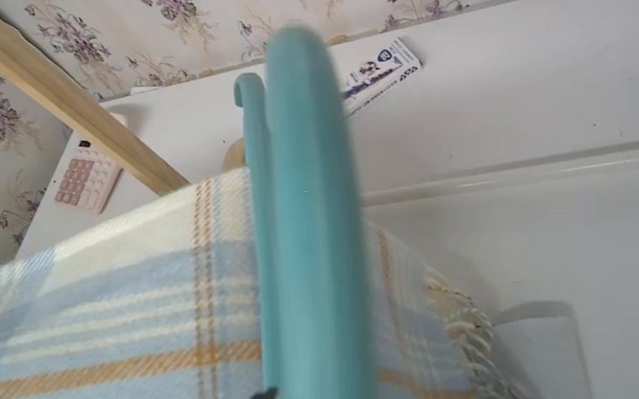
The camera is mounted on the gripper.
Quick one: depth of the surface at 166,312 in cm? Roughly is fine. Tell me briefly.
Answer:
The z-distance from the camera to the surface at 166,312 is 21 centimeters.
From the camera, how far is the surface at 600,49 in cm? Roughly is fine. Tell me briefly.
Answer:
The surface at 600,49 appears at a camera distance of 45 centimeters.
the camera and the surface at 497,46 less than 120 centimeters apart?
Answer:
yes
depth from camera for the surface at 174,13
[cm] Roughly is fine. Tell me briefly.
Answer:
The surface at 174,13 is at a depth of 65 centimeters.
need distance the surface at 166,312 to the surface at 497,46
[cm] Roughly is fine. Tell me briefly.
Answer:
The 3D distance between the surface at 166,312 and the surface at 497,46 comes to 43 centimeters.
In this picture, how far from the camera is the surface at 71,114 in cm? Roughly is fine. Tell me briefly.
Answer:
The range from the camera to the surface at 71,114 is 37 centimeters.
